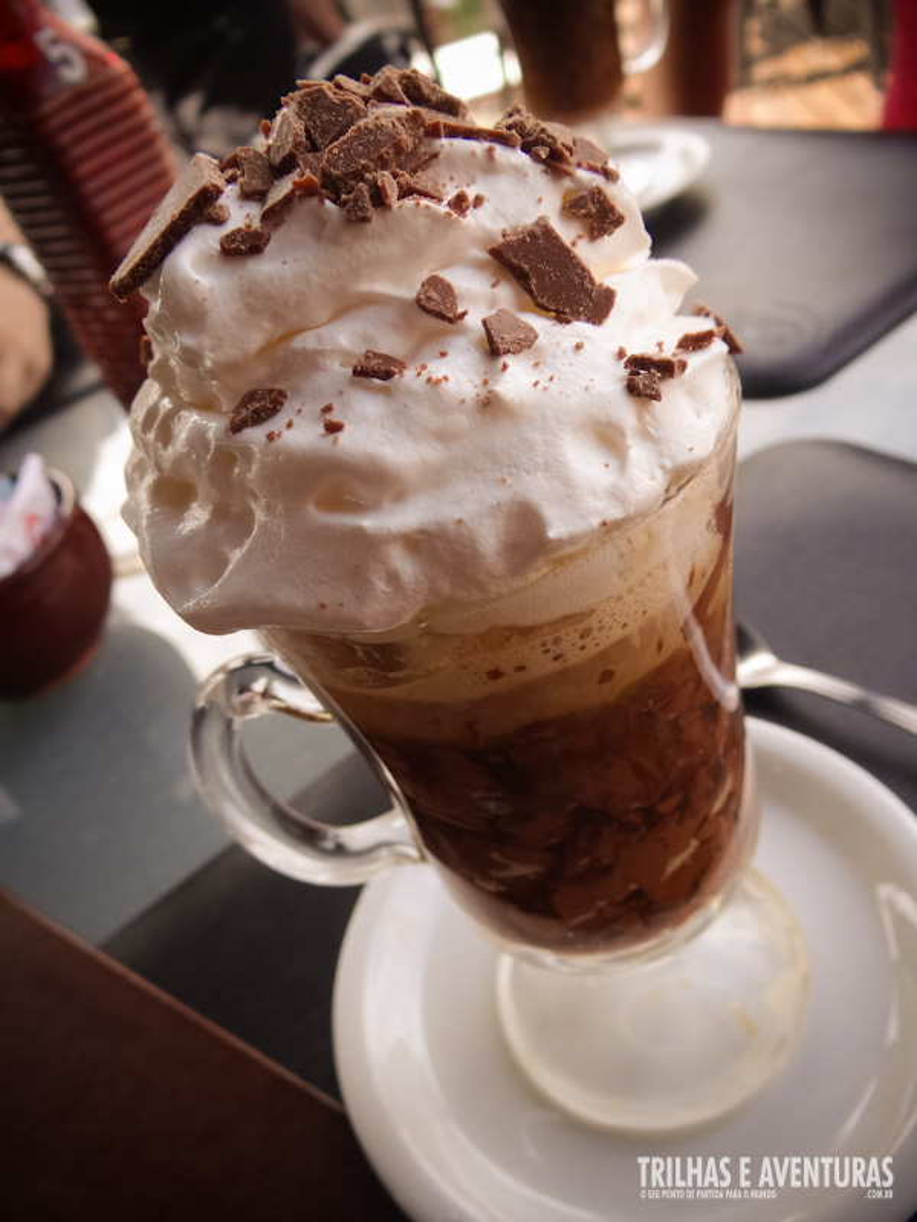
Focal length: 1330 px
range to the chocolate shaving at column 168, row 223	19.2 centimetres
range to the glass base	27.8 centimetres
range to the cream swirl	17.9 centimetres
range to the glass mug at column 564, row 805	22.2 centimetres
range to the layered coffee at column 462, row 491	17.7 centimetres
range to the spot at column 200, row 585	18.7 centimetres
